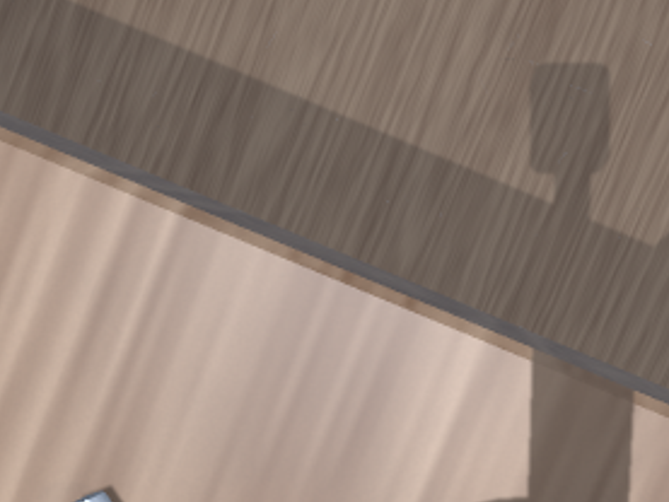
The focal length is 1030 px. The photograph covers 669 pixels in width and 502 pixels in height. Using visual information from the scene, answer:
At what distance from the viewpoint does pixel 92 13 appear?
962mm

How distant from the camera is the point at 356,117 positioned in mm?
934

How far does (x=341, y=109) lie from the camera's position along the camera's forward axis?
936 millimetres

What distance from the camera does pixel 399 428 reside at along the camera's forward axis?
6.98 inches

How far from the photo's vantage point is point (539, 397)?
0.570 ft

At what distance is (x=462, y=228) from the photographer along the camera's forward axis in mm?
926

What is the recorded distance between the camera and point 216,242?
0.590 feet

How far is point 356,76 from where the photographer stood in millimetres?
933

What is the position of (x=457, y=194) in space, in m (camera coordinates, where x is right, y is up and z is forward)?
(0.111, 0.051, 0.925)

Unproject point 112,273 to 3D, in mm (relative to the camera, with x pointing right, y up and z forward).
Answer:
(-37, -4, 183)

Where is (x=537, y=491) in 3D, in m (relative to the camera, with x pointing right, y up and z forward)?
(0.035, -0.042, 0.175)

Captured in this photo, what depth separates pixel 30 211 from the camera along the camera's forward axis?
184mm
